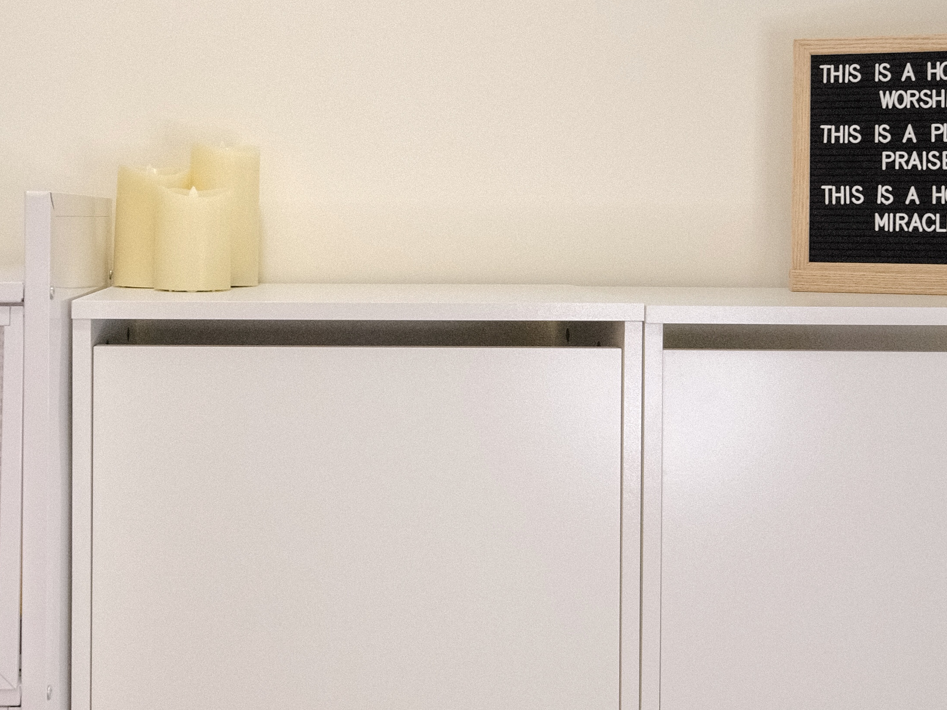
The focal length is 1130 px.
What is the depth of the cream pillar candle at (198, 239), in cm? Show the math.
Edges: (193, 187), (193, 291)
Actual size ~ 10.1 cm
Size in the image = 291 - 187 = 104 px
Distance = focal length * actual size / size in the image = 1130 * 10.1 / 104 = 109.7 cm
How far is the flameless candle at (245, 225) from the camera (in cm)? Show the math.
Edges: (231, 146), (232, 285)
Actual size ~ 14.8 cm
Size in the image = sqrt((232 - 231)**2 + (285 - 146)**2) = 139 px
Distance = focal length * actual size / size in the image = 1130 * 14.8 / 139 = 120.3 cm
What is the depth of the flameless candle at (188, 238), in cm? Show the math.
Edges: (193, 187), (193, 291)
Actual size ~ 10.1 cm
Size in the image = 291 - 187 = 104 px
Distance = focal length * actual size / size in the image = 1130 * 10.1 / 104 = 109.7 cm
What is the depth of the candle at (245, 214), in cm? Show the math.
Edges: (230, 145), (231, 285)
Actual size ~ 14.8 cm
Size in the image = sqrt((231 - 230)**2 + (285 - 145)**2) = 140 px
Distance = focal length * actual size / size in the image = 1130 * 14.8 / 140 = 119.5 cm
